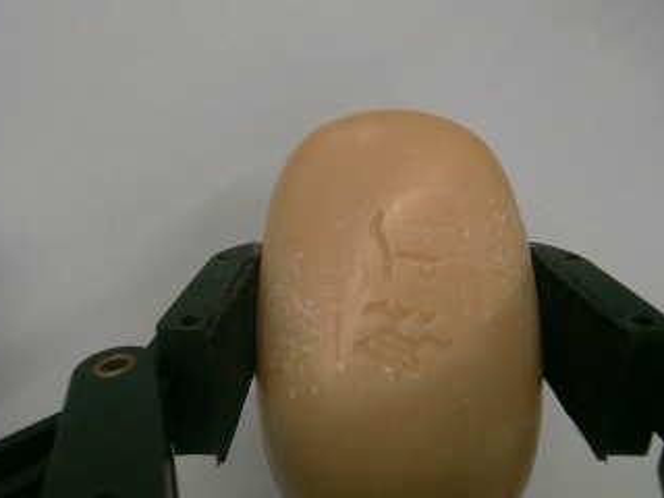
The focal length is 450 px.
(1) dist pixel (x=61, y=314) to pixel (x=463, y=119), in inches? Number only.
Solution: 6.9
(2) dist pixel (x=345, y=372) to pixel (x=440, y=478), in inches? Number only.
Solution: 0.9
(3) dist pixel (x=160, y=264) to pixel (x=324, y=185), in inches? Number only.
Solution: 4.0
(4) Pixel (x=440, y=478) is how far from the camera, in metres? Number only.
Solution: 0.069
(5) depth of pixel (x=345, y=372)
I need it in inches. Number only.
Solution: 2.8
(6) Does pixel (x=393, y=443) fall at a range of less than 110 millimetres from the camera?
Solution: yes
